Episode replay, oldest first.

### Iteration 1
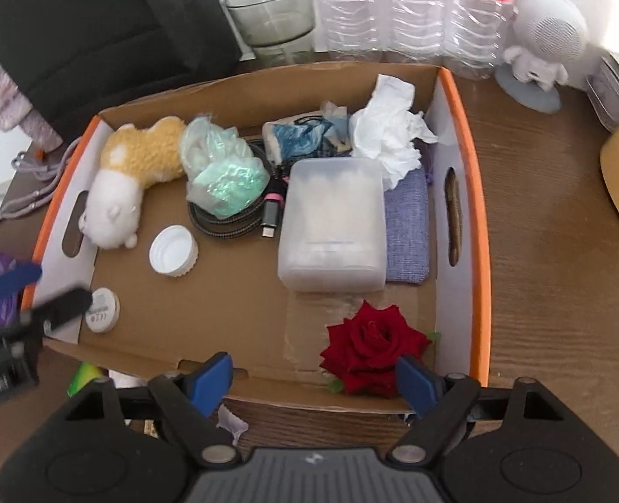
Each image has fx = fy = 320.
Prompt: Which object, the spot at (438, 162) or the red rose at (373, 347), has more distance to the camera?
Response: The spot at (438, 162)

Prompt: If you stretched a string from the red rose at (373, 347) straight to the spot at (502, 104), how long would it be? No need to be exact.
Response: 28 centimetres

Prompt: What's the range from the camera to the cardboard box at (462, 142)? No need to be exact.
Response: 17 centimetres


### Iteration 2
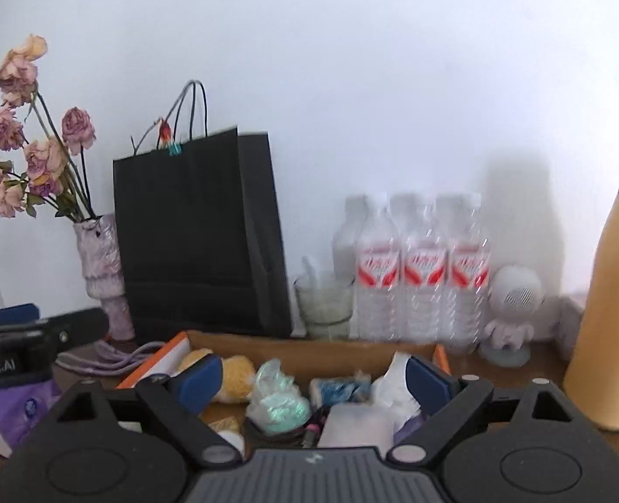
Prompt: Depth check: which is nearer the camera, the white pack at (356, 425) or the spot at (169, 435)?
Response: The spot at (169, 435)

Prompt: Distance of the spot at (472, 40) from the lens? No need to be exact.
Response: 35 centimetres

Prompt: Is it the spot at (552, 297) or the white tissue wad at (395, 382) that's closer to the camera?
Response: The white tissue wad at (395, 382)

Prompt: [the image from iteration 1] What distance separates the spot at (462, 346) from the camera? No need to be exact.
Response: 14 centimetres

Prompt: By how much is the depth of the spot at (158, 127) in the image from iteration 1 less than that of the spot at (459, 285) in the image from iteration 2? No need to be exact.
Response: 14 centimetres

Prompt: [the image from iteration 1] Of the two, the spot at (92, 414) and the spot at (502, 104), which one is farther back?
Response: The spot at (502, 104)

